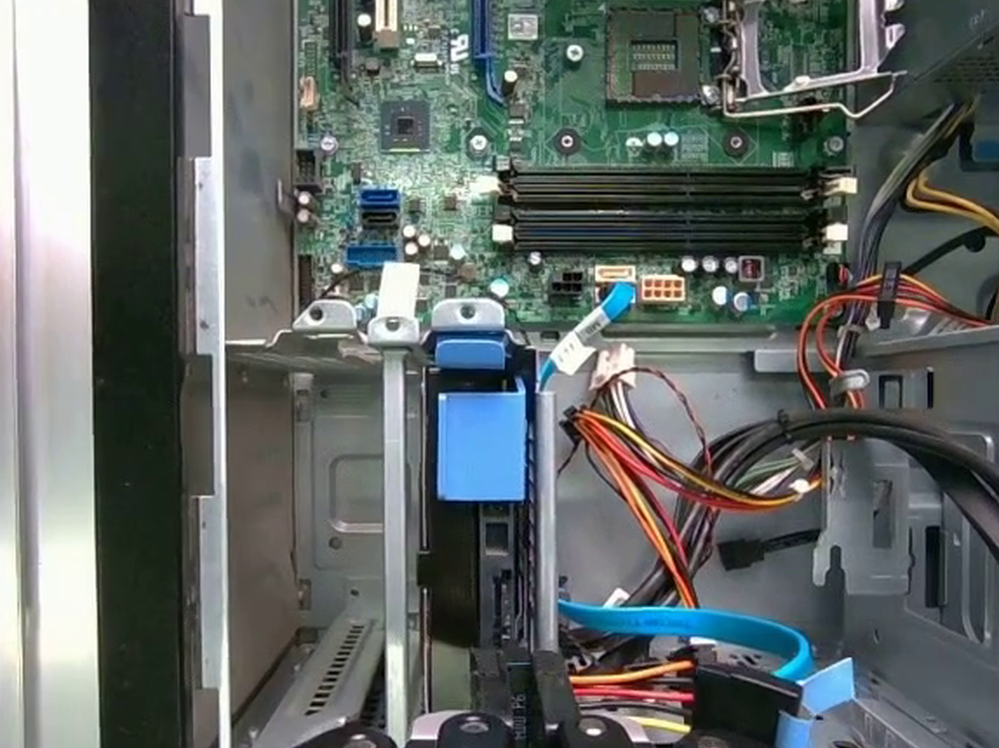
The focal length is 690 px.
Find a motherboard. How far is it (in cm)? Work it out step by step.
Position in the image: (535, 145)
Endpoints: (296, 158), (846, 158)
Span in pixels = 846 - 296 = 550 px
Real span ≈ 24.5 cm
Depth = focal length · real span / span in pixels = 690 · 24.5 / 550 = 30.7 cm
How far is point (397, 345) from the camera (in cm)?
16.7
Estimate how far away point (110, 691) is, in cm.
15.1
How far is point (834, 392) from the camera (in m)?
0.289
